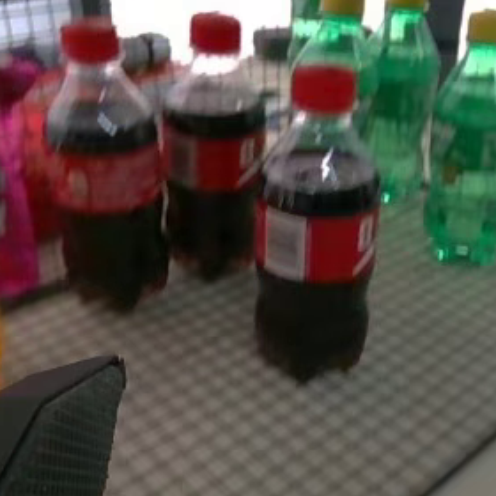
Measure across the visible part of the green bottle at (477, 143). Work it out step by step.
Actual size ~ 15.7 cm
Edges: (465, 262), (492, 12)
Apparent size = sqrt((492 - 465)**2 + (262 - 12)**2) = 251 px
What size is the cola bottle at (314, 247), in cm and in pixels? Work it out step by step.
Actual size ~ 15.8 cm
Edges: (304, 380), (330, 66)
Apparent size = sqrt((330 - 304)**2 + (380 - 66)**2) = 315 px
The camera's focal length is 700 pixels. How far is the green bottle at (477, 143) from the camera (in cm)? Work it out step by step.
Depth = focal length * actual size / apparent size = 700 * 15.7 / 251 = 43.8 cm
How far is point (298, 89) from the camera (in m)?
0.31
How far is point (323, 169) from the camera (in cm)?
31.6
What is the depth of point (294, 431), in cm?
34.0
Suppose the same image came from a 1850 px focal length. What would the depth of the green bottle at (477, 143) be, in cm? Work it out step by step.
Depth = focal length * actual size / apparent size = 1850 * 15.7 / 251 = 115.7 cm
